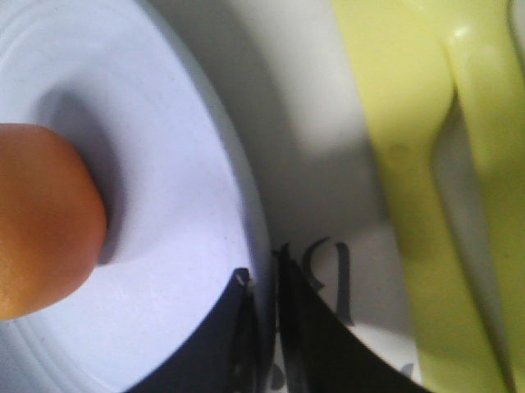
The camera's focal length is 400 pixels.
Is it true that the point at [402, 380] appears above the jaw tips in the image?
no
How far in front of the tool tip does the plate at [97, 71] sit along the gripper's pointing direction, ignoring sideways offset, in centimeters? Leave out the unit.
5.2
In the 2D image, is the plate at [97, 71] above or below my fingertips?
above
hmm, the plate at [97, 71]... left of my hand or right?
left
